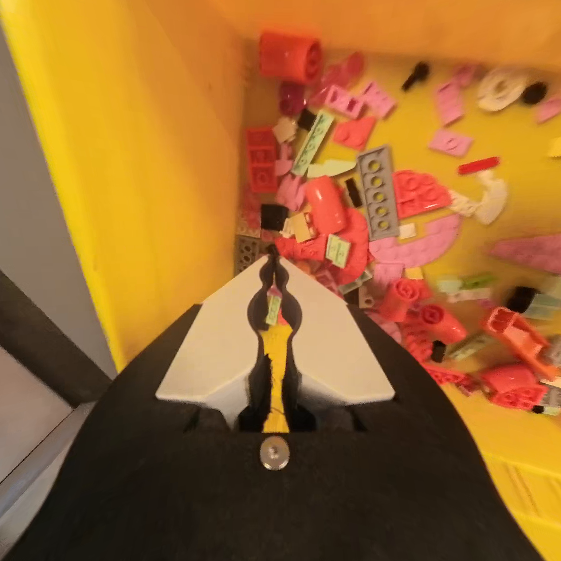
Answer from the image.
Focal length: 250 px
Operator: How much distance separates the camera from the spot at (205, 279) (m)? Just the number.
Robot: 0.147
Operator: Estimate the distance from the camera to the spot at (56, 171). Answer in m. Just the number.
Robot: 0.063
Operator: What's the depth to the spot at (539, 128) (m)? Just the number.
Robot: 0.111
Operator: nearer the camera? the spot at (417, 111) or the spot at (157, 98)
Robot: spot at (157, 98)
